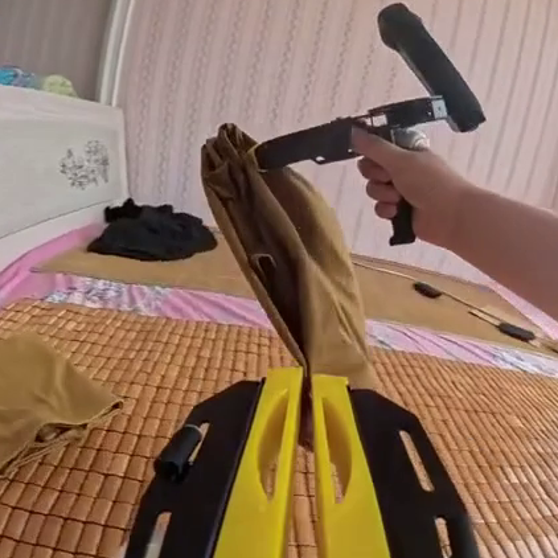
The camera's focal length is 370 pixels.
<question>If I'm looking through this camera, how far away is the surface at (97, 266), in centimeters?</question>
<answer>128 centimetres.</answer>
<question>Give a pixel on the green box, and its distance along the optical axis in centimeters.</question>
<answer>Can't see any green box.</answer>
